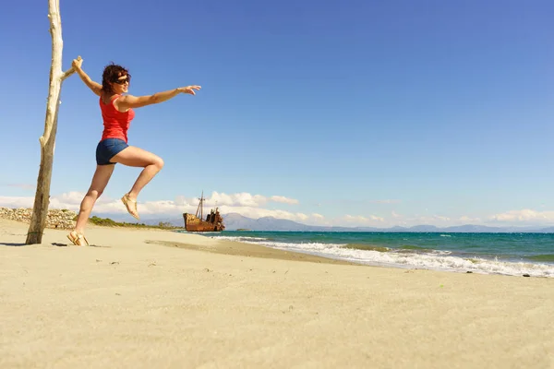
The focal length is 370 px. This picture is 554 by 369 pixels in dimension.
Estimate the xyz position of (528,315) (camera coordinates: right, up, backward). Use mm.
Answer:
(1565, -813, -2273)

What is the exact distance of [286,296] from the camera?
2592mm

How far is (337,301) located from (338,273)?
1.72 meters

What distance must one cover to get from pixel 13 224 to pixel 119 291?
16.8 metres

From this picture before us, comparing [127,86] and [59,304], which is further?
[127,86]

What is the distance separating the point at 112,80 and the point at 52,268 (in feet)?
9.19

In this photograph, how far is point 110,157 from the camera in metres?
5.09

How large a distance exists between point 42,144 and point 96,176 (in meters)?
1.20

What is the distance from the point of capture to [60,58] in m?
6.29

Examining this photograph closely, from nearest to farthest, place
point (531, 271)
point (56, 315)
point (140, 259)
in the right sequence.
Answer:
point (56, 315) → point (140, 259) → point (531, 271)

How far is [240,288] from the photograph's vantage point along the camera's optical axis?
9.23ft

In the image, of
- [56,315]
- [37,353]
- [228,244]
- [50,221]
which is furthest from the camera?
[50,221]

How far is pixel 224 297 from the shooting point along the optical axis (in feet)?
8.17

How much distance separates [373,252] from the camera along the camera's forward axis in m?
14.8

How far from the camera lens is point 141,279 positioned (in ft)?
10.0

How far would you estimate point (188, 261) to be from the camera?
4578 millimetres

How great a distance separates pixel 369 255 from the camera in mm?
13023

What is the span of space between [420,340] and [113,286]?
2.14 m

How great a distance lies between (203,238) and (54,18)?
942cm

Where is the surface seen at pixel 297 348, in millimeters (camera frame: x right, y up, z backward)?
(89, -704, -1570)

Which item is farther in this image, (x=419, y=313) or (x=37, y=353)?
(x=419, y=313)

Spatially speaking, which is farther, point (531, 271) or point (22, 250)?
point (531, 271)

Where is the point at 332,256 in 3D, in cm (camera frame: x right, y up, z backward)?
(183, -237, -1197)
